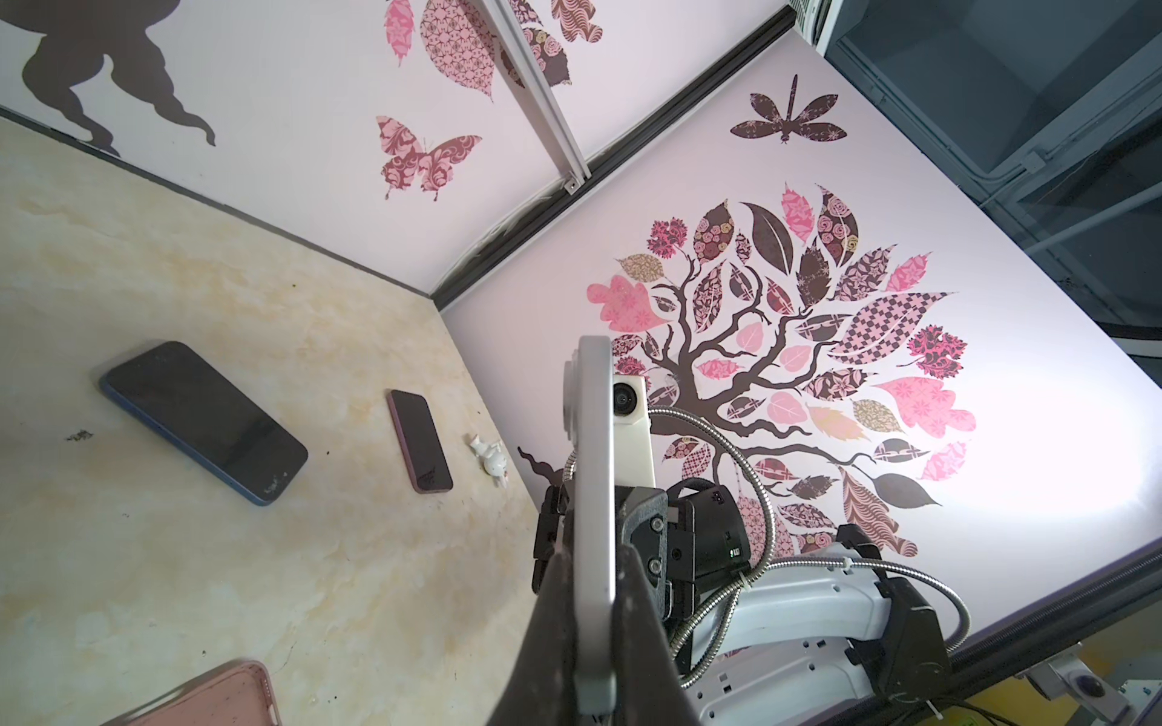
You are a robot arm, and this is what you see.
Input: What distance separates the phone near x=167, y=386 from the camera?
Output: 32.2 centimetres
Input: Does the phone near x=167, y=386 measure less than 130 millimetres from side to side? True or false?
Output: True
